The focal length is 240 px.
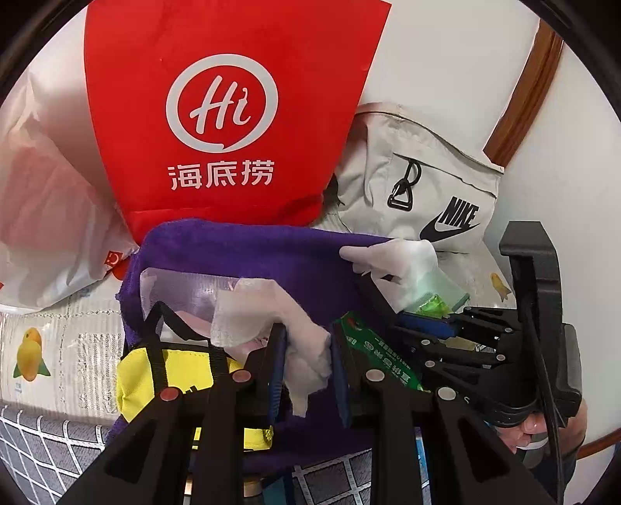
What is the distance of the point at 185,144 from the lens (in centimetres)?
15.5

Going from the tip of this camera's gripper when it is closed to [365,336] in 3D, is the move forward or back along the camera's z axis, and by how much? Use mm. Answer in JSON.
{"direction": "forward", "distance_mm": 89}

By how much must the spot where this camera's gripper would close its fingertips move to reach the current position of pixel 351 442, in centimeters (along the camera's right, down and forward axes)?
(3.7, 10.5, 2.4)

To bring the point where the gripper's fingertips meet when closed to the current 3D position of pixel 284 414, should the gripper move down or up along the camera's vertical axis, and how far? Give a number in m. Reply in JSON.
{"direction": "down", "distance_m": 0.083}

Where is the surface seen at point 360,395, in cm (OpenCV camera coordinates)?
(1.9, 4.4, 7.3)

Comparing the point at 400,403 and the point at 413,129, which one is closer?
the point at 400,403

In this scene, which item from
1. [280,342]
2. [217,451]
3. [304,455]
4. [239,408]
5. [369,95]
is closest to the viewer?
[217,451]

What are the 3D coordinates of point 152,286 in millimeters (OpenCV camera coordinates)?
(-130, 14, 171)

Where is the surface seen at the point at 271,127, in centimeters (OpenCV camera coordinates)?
(-2.8, -11.5, 16.7)

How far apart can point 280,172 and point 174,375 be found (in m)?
0.189

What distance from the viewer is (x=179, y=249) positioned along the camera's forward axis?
21.1cm

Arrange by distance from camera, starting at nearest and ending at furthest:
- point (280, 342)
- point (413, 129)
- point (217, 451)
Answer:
point (217, 451), point (280, 342), point (413, 129)

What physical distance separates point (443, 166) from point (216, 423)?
0.329 metres

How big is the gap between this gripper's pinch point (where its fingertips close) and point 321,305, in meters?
0.109

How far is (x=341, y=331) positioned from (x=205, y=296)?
138 mm

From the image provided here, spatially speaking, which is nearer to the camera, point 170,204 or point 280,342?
point 280,342

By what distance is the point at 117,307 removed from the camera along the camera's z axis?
0.185 meters

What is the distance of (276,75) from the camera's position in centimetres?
13.0

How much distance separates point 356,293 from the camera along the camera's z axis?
0.257 metres

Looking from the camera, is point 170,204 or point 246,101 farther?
point 170,204

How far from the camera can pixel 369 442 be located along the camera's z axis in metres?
0.156

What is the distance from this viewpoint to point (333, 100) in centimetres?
15.9

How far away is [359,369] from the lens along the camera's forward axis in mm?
85

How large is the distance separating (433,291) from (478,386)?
144 millimetres

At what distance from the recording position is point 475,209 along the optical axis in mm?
295

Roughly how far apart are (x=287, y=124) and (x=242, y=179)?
0.213ft

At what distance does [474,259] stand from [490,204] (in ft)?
0.372
